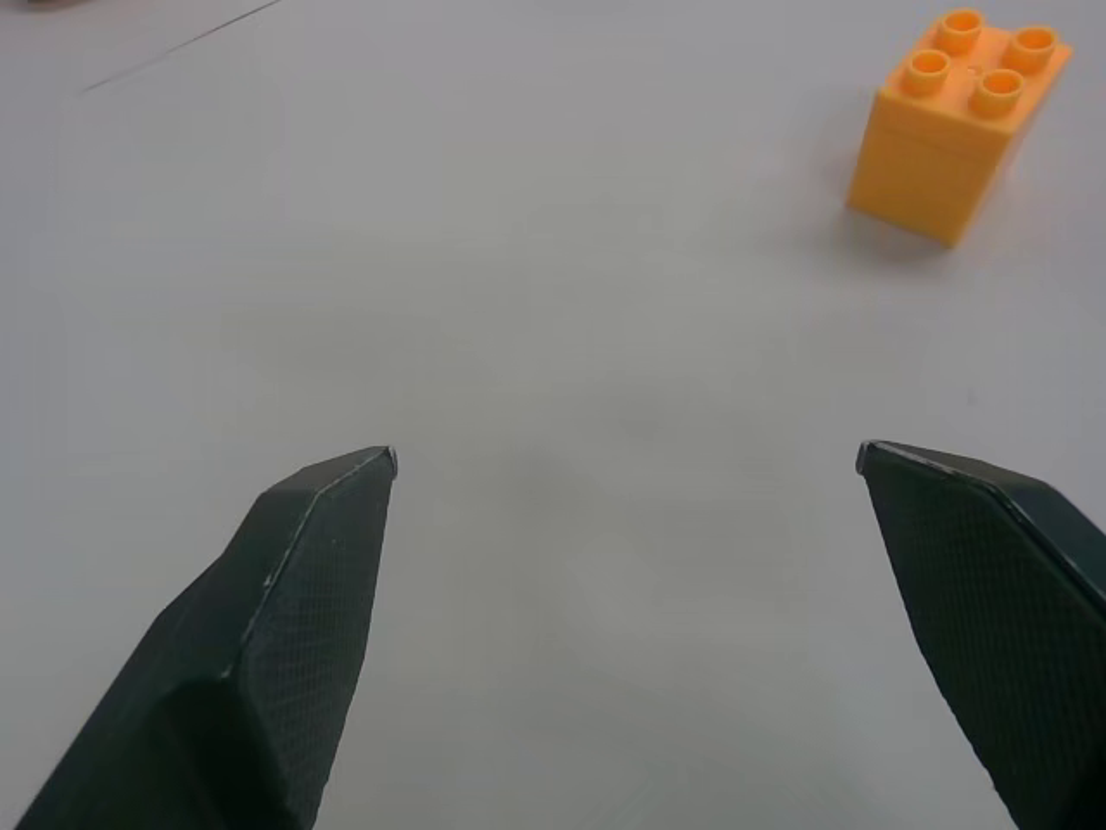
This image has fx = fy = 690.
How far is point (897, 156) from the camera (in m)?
0.165
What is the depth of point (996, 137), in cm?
15.1
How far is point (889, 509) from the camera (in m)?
0.094
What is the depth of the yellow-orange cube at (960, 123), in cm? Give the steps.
Physical size ≈ 3.2 cm
Edges: (886, 79), (1008, 152)
Size in the image = √((1008 - 886)² + (152 - 79)²) = 142 px
Distance from the camera = focal length × physical size / size in the image = 690 × 3.2 / 142 = 15.5 cm
